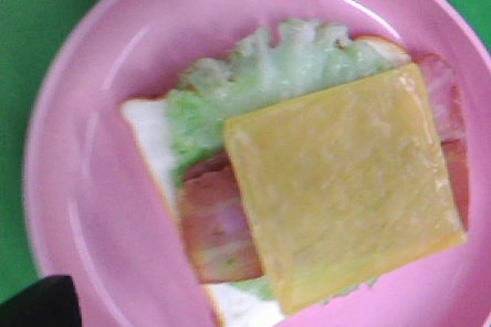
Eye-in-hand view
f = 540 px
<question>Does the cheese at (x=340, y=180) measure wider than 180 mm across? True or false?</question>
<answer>false</answer>
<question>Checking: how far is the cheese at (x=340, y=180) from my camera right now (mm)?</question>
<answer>217 mm</answer>
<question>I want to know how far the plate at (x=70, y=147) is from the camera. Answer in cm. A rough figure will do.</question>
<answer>21 cm</answer>
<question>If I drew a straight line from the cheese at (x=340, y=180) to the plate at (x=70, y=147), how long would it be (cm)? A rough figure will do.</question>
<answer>10 cm</answer>
